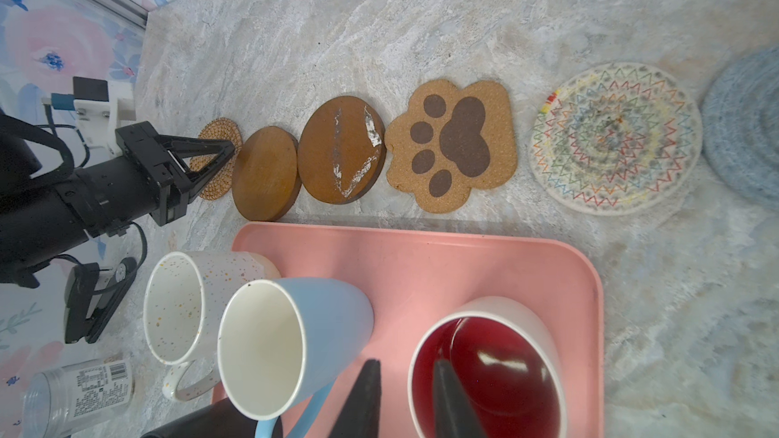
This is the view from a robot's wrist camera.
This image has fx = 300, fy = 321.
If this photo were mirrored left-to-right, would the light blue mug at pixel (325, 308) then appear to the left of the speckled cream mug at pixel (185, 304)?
Yes
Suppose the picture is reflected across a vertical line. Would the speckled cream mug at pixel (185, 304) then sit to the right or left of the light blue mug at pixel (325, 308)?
Right
